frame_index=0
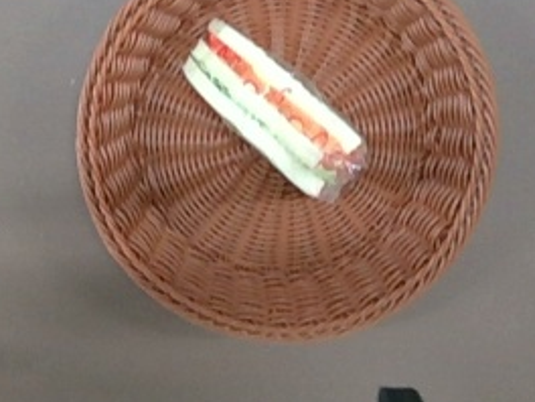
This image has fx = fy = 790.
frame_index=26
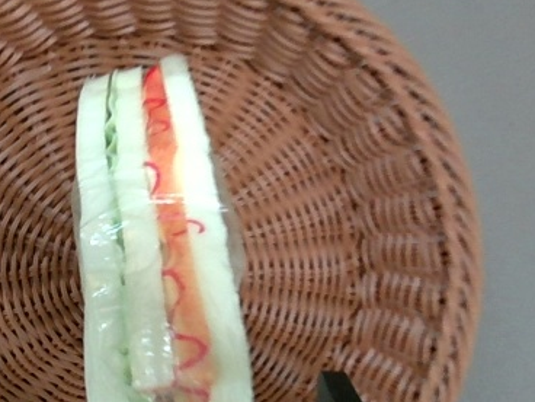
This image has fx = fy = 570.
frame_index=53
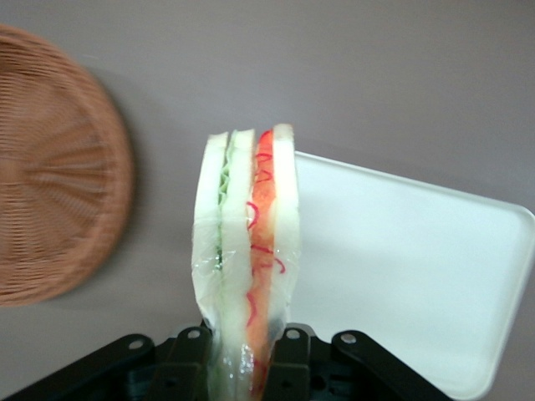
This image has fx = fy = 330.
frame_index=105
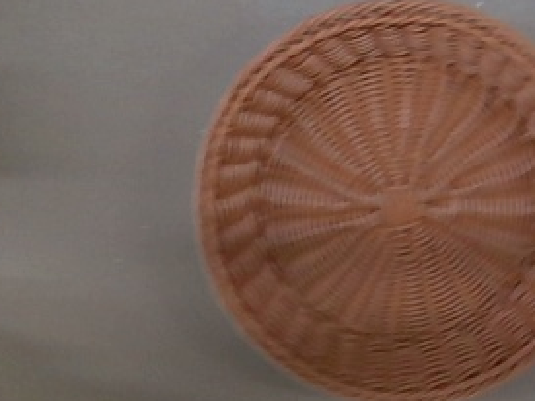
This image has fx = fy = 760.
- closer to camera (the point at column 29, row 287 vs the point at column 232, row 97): The point at column 232, row 97.
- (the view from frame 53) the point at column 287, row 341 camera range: 11.3 cm.
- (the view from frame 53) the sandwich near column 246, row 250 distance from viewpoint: 12.8 cm.
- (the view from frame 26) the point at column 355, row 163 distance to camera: 27.3 cm.
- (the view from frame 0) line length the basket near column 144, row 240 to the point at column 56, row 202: 8.4 cm.
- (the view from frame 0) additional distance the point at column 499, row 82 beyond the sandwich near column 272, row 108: 10.2 cm.
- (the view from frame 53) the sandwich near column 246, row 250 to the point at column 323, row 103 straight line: 30.7 cm.
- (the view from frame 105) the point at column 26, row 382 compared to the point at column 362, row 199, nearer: The point at column 362, row 199.
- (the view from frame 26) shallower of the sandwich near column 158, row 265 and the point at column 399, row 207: The sandwich near column 158, row 265.
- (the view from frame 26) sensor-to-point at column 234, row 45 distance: 25.5 cm.
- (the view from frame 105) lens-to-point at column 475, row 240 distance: 56.3 cm.
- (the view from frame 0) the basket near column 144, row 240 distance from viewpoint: 58.1 cm.
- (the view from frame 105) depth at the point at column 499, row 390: 59.0 cm.
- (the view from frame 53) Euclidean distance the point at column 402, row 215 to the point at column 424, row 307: 12.5 cm.
